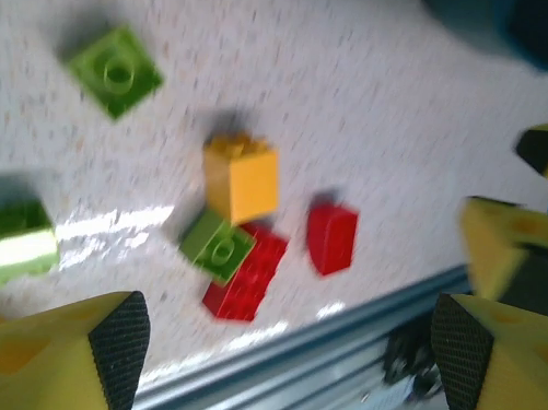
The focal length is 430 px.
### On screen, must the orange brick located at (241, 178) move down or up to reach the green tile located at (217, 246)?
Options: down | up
down

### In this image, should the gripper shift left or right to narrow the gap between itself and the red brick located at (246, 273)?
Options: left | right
left

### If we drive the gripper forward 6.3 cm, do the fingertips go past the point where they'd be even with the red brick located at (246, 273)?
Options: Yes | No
No

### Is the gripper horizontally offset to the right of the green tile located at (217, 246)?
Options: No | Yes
Yes

